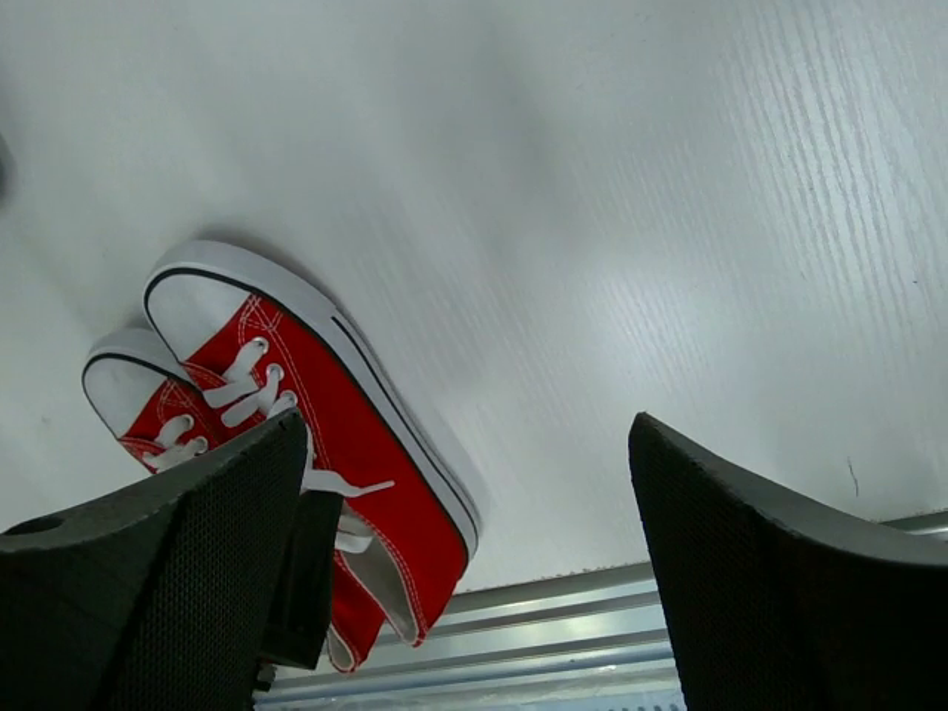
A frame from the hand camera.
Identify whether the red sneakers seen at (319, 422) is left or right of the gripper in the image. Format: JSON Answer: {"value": "left"}
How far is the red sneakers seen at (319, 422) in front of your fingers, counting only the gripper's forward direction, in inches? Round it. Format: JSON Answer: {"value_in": 3}
